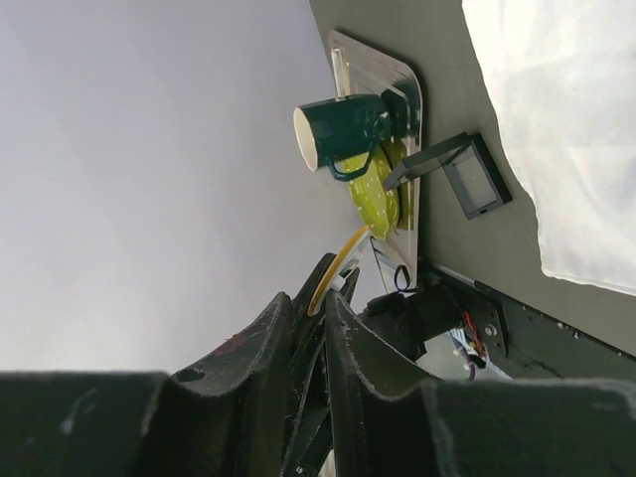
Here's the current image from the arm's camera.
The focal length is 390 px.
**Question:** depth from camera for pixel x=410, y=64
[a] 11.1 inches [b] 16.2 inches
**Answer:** b

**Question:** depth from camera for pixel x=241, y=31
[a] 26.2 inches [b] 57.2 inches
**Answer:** a

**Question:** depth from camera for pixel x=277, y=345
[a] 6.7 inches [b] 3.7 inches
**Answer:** b

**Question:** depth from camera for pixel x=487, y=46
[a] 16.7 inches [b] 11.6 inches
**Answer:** b

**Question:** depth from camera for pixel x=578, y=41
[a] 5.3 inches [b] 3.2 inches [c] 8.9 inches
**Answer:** c

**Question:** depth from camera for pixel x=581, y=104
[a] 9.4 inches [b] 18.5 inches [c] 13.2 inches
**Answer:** a

